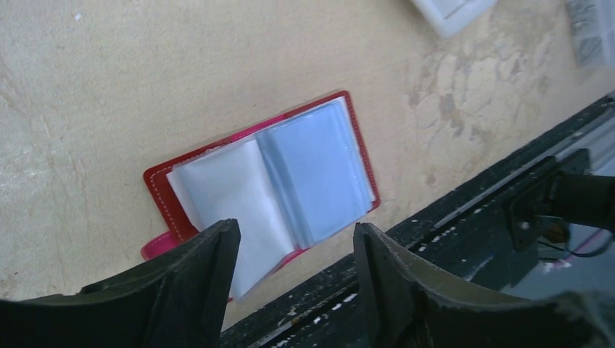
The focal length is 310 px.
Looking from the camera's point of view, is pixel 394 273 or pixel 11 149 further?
pixel 11 149

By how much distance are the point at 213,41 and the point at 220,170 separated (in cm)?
8.3

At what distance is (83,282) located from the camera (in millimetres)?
178

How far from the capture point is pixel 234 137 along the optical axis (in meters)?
0.210

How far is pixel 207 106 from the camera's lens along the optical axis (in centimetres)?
20.2

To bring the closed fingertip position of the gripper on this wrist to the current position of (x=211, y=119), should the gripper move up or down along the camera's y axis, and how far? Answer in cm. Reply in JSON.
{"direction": "up", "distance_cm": 6.2}

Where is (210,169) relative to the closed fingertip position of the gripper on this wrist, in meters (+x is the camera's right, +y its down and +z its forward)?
(-0.057, -0.029, 0.051)

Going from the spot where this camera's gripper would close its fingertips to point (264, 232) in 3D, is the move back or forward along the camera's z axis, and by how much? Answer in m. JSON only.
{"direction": "forward", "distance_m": 0.073}

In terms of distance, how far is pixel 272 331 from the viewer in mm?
240

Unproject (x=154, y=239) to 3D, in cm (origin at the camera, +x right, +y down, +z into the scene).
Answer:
(-9.9, 3.9, 19.3)

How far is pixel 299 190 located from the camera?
0.749 ft

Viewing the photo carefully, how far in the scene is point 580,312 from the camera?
3.2 centimetres

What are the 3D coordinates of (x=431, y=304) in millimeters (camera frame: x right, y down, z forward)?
(24, 25, 62)

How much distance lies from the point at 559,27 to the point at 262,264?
0.470 metres

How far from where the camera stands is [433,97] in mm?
300

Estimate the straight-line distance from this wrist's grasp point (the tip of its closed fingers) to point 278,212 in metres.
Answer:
0.078

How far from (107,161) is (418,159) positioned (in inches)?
9.88

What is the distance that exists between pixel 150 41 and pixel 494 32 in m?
0.341

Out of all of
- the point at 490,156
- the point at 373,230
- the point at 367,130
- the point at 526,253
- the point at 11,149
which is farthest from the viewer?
the point at 526,253

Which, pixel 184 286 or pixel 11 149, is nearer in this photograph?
pixel 184 286

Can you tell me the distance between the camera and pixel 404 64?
0.278 metres

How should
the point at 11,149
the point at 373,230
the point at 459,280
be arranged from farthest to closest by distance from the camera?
1. the point at 11,149
2. the point at 373,230
3. the point at 459,280

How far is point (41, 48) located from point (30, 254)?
0.109m

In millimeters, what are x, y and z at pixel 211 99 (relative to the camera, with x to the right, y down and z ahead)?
(-66, -50, 203)

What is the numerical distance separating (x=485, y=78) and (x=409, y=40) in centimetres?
11.7

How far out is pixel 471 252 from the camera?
13.55 inches

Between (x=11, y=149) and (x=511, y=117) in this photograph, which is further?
(x=511, y=117)
